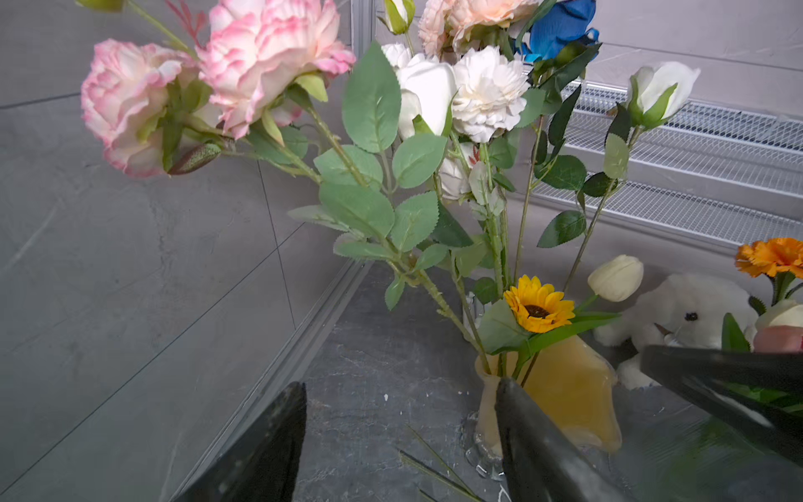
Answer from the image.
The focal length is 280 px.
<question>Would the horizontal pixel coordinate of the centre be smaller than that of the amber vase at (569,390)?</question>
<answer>yes</answer>
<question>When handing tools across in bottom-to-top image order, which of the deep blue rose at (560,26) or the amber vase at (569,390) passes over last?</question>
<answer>the deep blue rose</answer>
